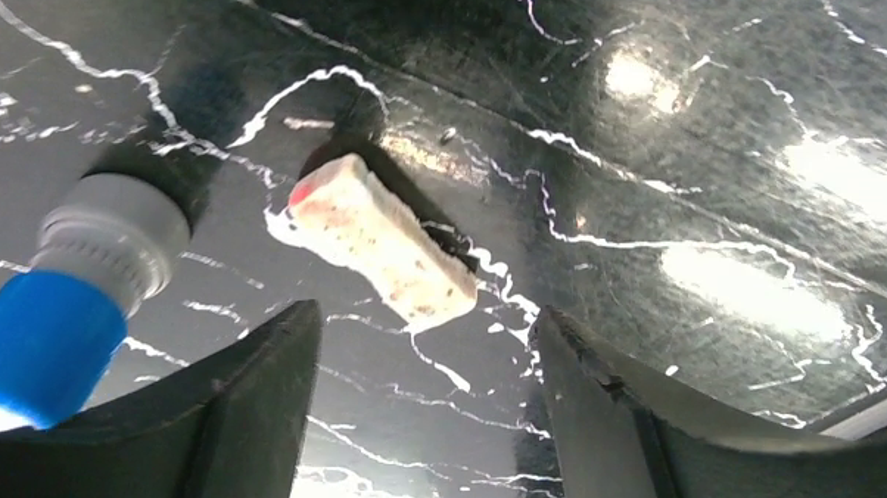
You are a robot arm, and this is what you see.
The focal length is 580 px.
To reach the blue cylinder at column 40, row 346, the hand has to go left.
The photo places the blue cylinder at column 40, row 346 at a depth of 0.114 m.
